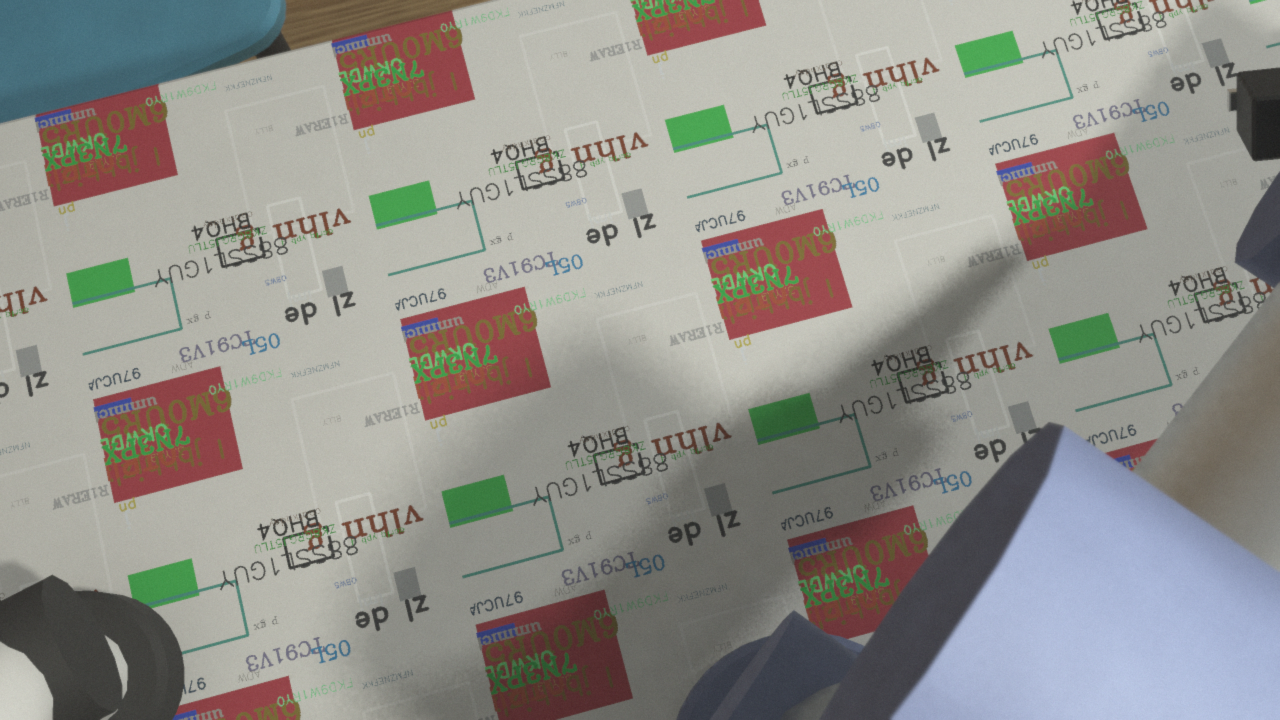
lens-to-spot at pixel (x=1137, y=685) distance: 249mm.
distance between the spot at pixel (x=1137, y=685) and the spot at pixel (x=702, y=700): 479mm.
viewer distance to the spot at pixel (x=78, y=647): 631mm.
